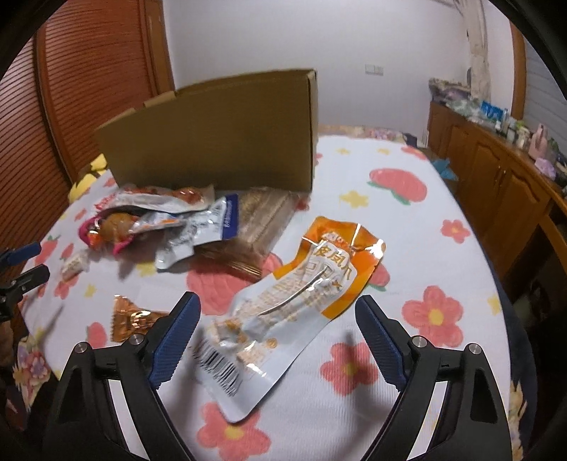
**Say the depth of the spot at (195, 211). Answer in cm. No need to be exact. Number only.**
19

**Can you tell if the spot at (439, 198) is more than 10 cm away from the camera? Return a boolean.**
True

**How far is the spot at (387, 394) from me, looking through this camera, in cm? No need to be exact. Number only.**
9

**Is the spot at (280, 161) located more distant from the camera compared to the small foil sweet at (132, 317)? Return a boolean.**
True

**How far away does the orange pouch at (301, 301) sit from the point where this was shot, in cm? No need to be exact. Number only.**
13

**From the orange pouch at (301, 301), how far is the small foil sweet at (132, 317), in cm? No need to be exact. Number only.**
12

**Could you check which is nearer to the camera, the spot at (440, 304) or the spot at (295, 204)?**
spot at (440, 304)

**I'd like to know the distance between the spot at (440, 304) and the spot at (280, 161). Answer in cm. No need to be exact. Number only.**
19

